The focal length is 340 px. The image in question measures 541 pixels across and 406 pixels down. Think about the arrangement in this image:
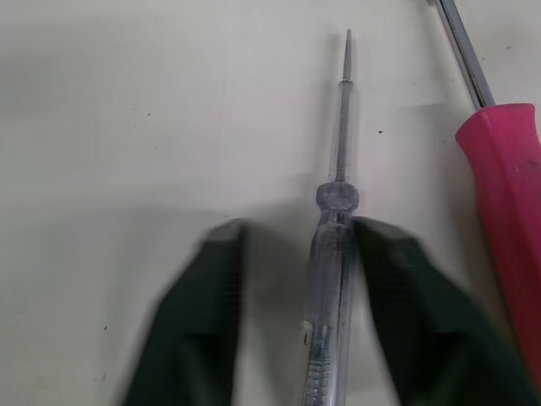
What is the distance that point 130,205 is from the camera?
0.104m

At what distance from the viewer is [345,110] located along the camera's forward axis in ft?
0.367

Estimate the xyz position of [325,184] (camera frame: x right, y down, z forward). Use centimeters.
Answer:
(1.6, -0.6, 10.0)

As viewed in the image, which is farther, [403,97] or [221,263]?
[403,97]

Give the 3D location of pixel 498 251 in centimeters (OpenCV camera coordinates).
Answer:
(6.5, 1.4, 9.4)

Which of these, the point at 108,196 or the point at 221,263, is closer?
the point at 221,263

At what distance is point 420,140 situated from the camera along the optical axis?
4.38 inches

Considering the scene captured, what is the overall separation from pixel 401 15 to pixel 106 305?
143 mm

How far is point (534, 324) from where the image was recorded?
8.3 centimetres

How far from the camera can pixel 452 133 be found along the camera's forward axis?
112mm

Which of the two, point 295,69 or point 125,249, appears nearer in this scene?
point 125,249

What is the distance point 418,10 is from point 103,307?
14.9 centimetres

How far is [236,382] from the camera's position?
83 mm

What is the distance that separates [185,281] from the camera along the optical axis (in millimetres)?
67

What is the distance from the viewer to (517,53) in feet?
0.385

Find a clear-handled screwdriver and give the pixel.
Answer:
(331, 279)

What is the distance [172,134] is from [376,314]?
8.3 cm

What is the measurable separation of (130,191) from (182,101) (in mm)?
36
